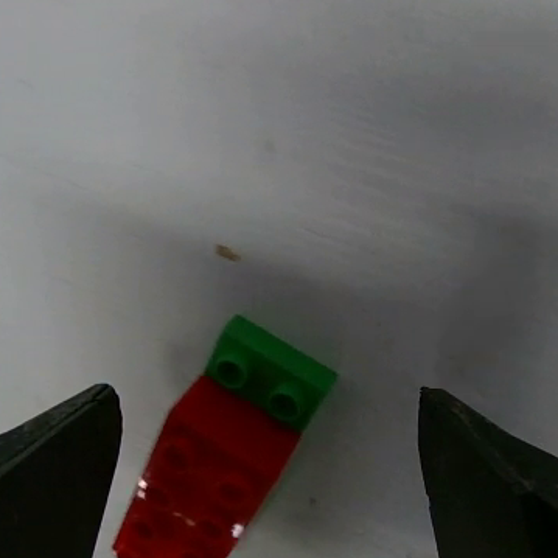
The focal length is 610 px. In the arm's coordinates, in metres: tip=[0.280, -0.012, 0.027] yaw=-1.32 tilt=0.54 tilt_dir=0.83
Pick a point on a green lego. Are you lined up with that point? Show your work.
Green lego: at (254, 364)
Going straight down, the gripper lands at: (273, 390)
Offset right in the image ≈ -0.006 m
Offset up in the image ≈ 0.006 m
Image right, in the arm's axes = (cos(yaw), sin(yaw)) = (cos(-1.32), sin(-1.32)) = (0.248, -0.969)
Image up, in the arm's axes = (-sin(yaw), cos(yaw)) = (0.969, 0.248)
Move = offset right · image right + offset up · image up = -0.006 · (0.248, -0.969) + 0.006 · (0.969, 0.248) = (0.004, 0.007) m
Target = tip + move = (0.280, -0.012) + (0.004, 0.007) = (0.284, -0.005) m
Distance to move = √(0.004² + 0.007²) = 0.008 m
Lined up (within 0.02 m)? 0.008 < 0.02, so yes
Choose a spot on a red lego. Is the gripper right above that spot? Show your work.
Red lego: at (223, 451)
Going straight down, the gripper lands at: (273, 390)
Offset right in the image ≈ -0.009 m
Offset up in the image ≈ -0.011 m
Image right, in the arm's axes = (cos(yaw), sin(yaw)) = (cos(-1.32), sin(-1.32)) = (0.248, -0.969)
Image up, in the arm's axes = (-sin(yaw), cos(yaw)) = (0.969, 0.248)
Move = offset right · image right + offset up · image up = -0.009 · (0.248, -0.969) + (-0.011) · (0.969, 0.248) = (-0.013, 0.006) m
Target = tip + move = (0.280, -0.012) + (-0.013, 0.006) = (0.267, -0.006) m
Distance to move = √((-0.013)² + 0.006²) = 0.014 m
Lined up (within 0.02 m)? 0.014 < 0.02, so yes
